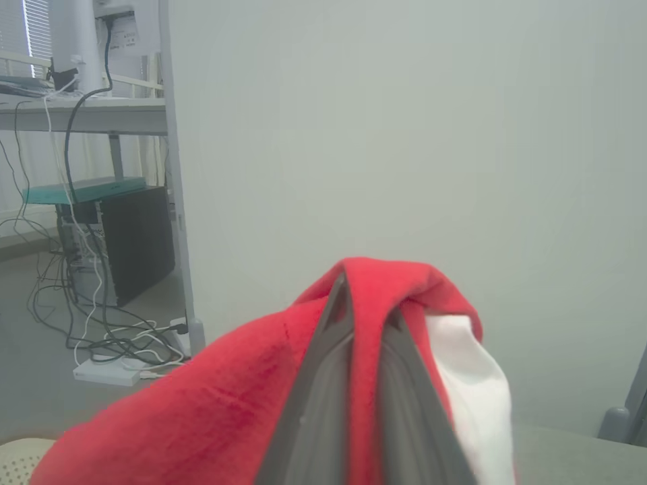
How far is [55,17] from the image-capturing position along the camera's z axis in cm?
93.0

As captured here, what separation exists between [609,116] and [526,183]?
0.154m

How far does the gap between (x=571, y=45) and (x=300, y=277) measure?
619 millimetres

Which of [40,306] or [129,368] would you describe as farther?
[40,306]

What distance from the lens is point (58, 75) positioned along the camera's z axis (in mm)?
1040

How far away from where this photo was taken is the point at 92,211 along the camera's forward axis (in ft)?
4.124

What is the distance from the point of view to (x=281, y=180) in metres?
0.675

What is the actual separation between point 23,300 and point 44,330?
346 mm

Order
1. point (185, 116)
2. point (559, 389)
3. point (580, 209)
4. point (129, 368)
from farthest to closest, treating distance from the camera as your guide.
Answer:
point (129, 368)
point (185, 116)
point (559, 389)
point (580, 209)

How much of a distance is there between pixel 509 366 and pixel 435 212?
33.3cm

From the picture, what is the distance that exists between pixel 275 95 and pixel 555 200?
53.0 centimetres

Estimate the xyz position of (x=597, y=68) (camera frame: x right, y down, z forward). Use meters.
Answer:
(0.413, -0.267, 0.446)

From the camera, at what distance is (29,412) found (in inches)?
34.68

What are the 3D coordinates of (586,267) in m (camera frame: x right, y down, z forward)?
(0.451, 0.041, 0.505)

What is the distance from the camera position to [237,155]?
2.284 ft

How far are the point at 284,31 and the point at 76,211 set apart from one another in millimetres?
1029

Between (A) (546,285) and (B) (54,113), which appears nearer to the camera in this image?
(A) (546,285)

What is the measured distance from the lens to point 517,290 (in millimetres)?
555

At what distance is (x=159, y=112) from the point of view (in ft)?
2.551

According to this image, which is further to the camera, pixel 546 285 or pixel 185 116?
pixel 185 116

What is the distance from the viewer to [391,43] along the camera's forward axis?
0.546m

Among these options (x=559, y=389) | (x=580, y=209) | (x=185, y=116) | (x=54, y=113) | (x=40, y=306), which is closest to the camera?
(x=580, y=209)

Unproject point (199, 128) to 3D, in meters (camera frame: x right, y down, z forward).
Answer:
(-0.247, -0.230, 0.711)
